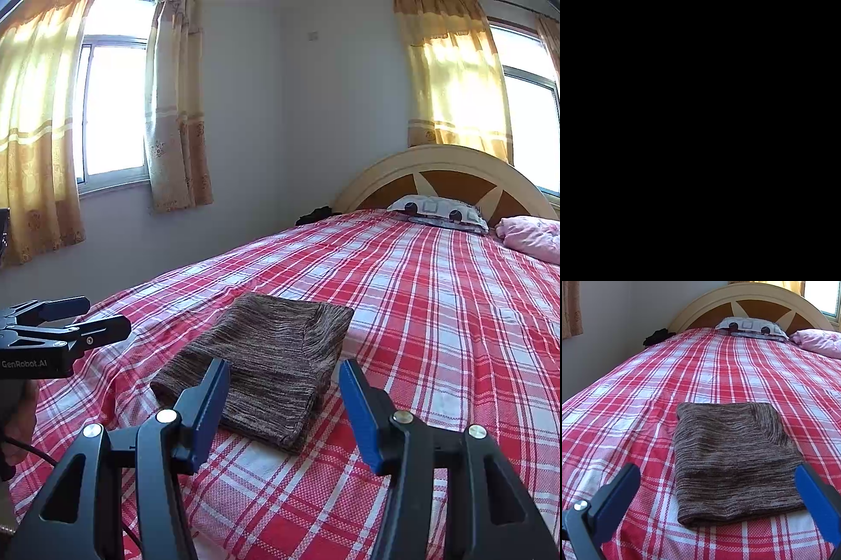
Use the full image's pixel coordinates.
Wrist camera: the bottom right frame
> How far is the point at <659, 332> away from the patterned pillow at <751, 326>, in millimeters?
950 millimeters
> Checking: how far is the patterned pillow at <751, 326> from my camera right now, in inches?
57.4 inches
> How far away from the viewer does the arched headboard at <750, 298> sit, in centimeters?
159.0 centimeters
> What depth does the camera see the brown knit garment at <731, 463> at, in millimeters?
281 millimeters
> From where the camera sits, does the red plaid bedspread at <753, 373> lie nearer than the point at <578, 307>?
yes
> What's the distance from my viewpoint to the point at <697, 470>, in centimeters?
26.2 centimeters
